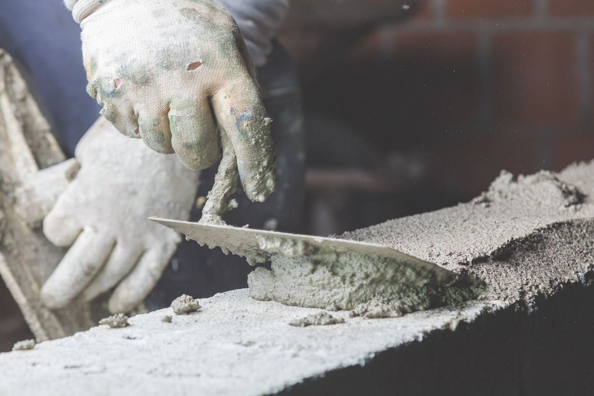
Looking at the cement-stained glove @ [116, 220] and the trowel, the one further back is the cement-stained glove.
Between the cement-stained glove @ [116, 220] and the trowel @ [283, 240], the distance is 28 centimetres.
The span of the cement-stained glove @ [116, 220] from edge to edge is 10 centimetres.
